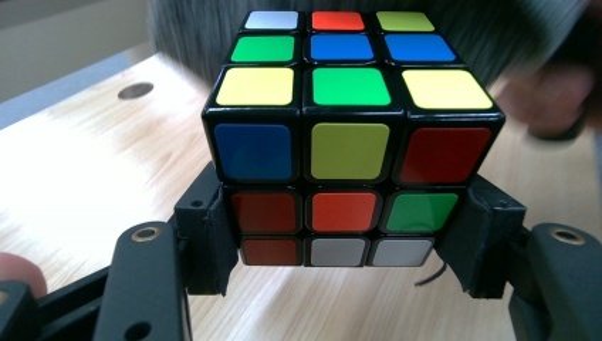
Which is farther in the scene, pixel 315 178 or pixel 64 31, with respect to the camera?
pixel 64 31

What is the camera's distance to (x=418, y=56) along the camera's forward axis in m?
0.078

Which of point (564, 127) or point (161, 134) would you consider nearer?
point (564, 127)

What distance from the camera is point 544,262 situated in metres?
0.060

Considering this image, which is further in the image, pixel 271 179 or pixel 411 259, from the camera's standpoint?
pixel 411 259

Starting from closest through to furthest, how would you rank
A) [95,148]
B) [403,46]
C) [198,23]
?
[403,46]
[198,23]
[95,148]

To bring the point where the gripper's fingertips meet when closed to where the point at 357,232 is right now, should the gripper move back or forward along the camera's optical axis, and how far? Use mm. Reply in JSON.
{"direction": "back", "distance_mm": 22}

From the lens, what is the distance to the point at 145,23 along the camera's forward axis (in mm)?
1615

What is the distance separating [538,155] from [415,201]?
0.254 meters

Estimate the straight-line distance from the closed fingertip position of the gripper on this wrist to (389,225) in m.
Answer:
0.031

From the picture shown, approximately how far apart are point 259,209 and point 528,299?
0.066 metres

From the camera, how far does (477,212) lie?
2.96 inches

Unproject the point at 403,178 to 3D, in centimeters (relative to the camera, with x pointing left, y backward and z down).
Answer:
(-2.6, -7.6, 0.2)

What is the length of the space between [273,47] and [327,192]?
0.041m

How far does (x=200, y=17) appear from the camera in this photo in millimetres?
124

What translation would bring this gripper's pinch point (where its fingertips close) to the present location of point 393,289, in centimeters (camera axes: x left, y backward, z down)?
(-4.8, -7.4, 6.5)

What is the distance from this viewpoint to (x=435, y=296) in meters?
0.182

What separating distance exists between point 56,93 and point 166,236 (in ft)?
5.615

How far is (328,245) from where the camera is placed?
9.5cm

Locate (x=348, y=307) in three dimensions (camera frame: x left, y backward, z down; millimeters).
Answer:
(-28, -182, 81)

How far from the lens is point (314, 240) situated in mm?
94

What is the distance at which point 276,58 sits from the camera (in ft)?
0.256

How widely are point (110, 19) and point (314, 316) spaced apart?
1.768 m

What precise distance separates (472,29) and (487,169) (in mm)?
182

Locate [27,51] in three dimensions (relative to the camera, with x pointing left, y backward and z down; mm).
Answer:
(1096, -1230, -476)

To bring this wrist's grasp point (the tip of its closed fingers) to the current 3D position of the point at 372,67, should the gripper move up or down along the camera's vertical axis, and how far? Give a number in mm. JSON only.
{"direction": "up", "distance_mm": 33}

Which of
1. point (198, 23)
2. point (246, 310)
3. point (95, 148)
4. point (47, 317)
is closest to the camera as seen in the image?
point (47, 317)
